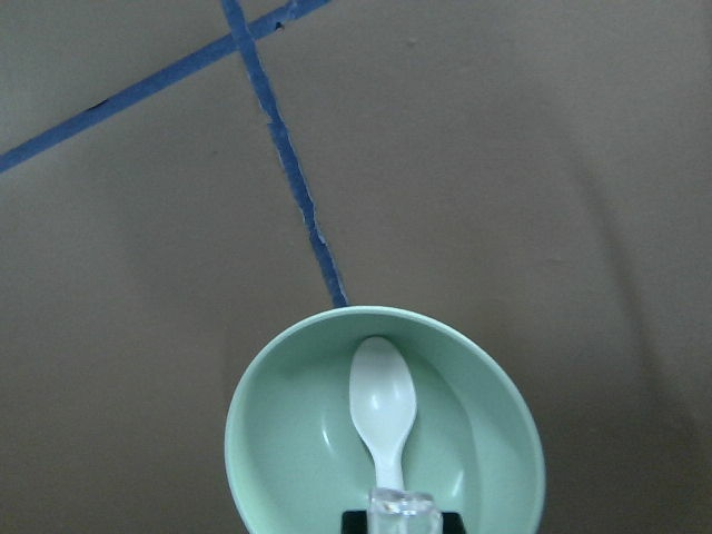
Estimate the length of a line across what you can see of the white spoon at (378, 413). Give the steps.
Actual span ~ 3.1 cm
Edge pixels: (350, 413), (415, 413)
Span in pixels = 415 - 350 = 65 px
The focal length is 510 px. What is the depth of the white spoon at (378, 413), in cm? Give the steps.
Depth = focal length * actual span / span in pixels = 510 * 3.1 / 65 = 24.3 cm
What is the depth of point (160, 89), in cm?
28.5
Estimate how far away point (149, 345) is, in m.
0.302
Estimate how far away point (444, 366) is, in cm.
24.3
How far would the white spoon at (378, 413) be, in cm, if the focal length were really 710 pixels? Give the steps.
Depth = focal length * actual span / span in pixels = 710 * 3.1 / 65 = 33.9 cm
